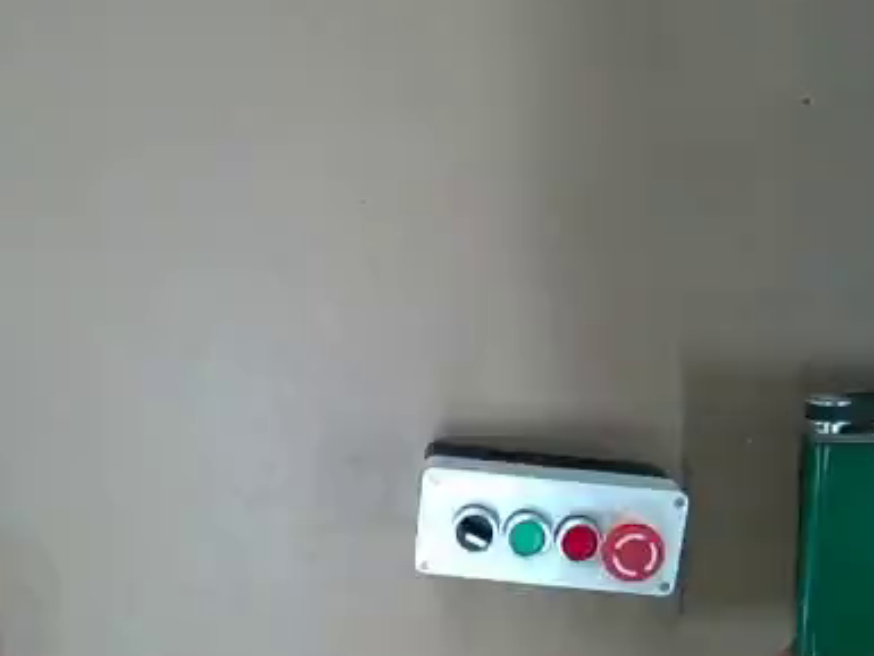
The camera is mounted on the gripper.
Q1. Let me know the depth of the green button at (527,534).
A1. roughly 55.5 centimetres

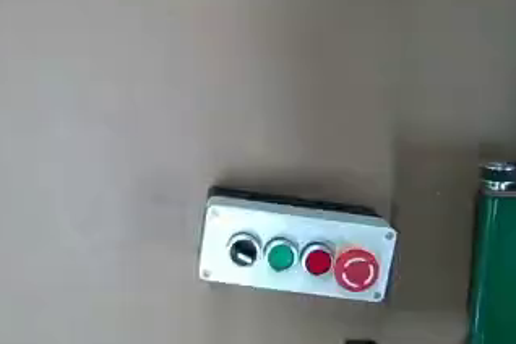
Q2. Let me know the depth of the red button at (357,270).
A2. roughly 54.8 centimetres

